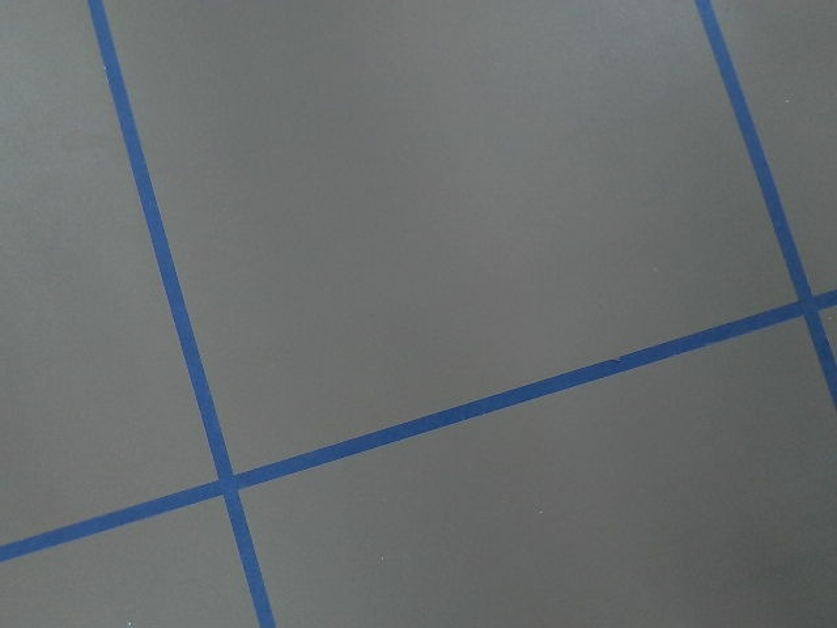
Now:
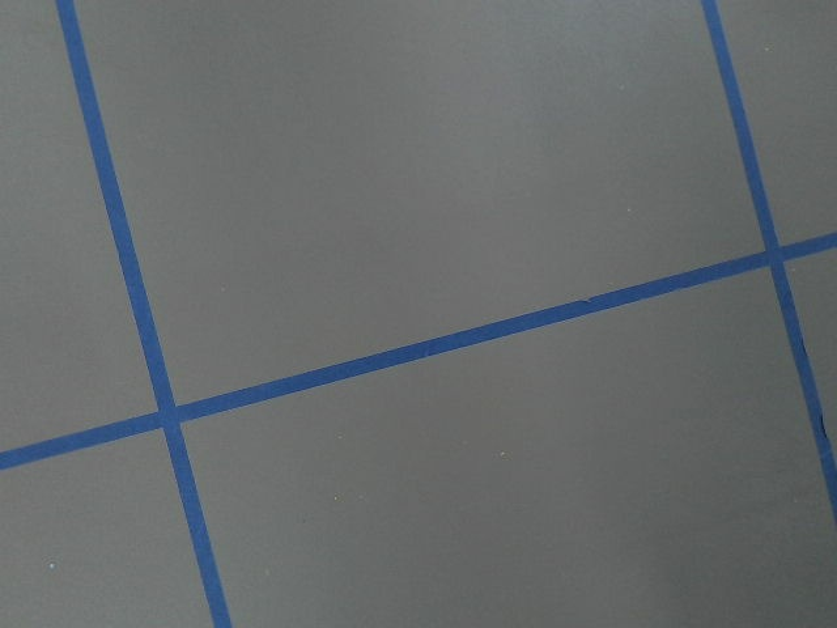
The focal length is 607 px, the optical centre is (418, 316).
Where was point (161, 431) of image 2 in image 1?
[221, 498]
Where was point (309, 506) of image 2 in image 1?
[358, 567]
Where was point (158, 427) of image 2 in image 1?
[219, 494]
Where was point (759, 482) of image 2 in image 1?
[806, 534]
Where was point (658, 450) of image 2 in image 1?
[698, 505]
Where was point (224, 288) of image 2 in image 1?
[273, 364]
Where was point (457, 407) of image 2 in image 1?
[494, 468]
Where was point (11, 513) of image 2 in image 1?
[93, 576]
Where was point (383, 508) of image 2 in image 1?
[429, 567]
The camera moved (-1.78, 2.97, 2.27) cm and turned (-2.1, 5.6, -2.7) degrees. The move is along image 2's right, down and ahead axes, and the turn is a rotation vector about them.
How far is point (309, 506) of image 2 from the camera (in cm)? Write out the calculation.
Same point in image 1: (358, 567)
Lens distortion: small
With the camera's turn undone = (358, 567) rotated by (2.1, -5.6, 2.7) degrees = (287, 540)
Parallax in y = 540 − 506 = 34 px
Pixels from centre = 540 − 316 = 224 px
Depth = (focal length × move down − pixels from centre × move ahead) / parallax = (607 × 2.97 − 224 × 2.27) / 34 = (1802.79 − 508.48) / 34 = 1294.31 / 34 = 38.1 cm
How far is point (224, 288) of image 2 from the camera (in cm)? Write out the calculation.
Same point in image 1: (273, 364)
Lens distortion: small
With the camera's turn undone = (273, 364) rotated by (2.1, -5.6, 2.7) degrees = (207, 334)
Parallax in y = 334 − 288 = 46 px
Pixels from centre = 334 − 316 = 18 px
Depth = (focal length × move down − pixels from centre × move ahead) / parallax = (607 × 2.97 − 18 × 2.27) / 46 = (1802.79 − 40.86) / 46 = 1761.93 / 46 = 38.3 cm
